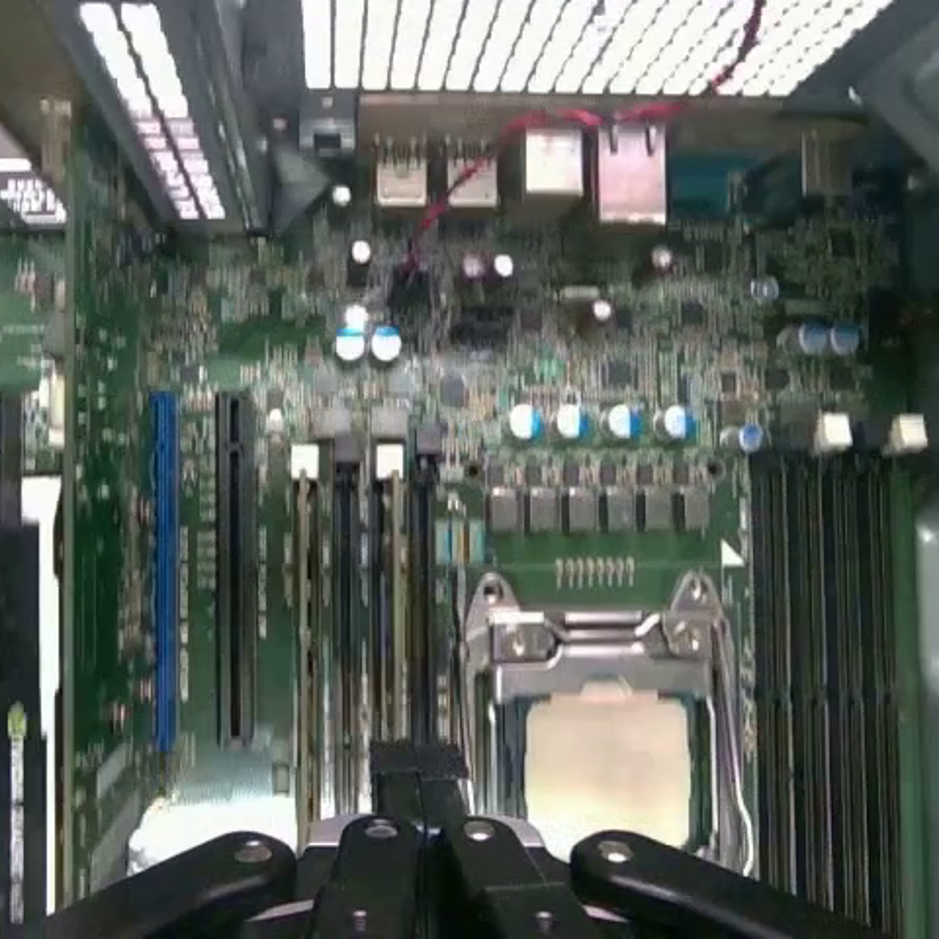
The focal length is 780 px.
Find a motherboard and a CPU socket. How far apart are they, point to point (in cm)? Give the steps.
Motherboard: at (605, 312), depth ≈ 19.9 cm
CPU socket: at (605, 722), depth ≈ 20.0 cm
Gap across the image ≈ 10.6 cm
Depth gap = 20.0 − 19.9 = 0.1 cm
Total distance = √(gap across the image² + depth gap²) = √(10.6² + 0.1²) = 10.6 cm
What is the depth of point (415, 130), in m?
0.187
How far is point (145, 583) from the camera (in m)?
0.181
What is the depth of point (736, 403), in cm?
21.0
